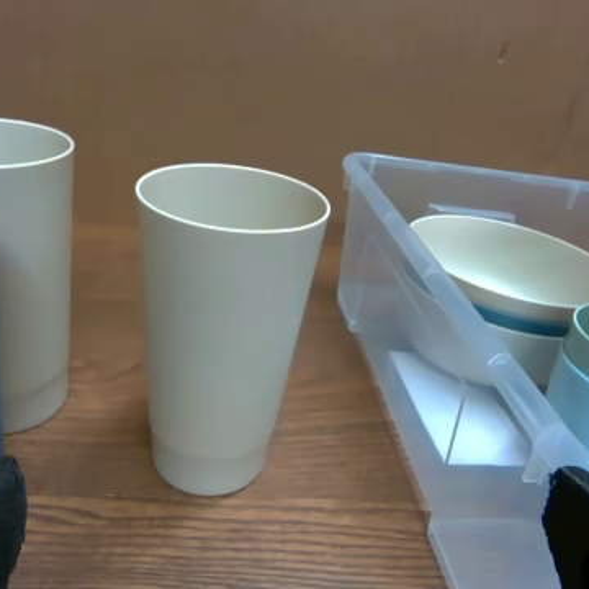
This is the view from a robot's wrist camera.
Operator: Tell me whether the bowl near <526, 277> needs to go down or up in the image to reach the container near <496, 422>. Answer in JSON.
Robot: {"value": "down"}
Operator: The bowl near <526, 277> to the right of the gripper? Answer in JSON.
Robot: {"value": true}
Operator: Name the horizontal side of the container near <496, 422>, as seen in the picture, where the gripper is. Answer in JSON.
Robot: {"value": "left"}
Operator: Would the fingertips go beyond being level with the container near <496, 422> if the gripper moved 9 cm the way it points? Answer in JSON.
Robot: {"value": false}
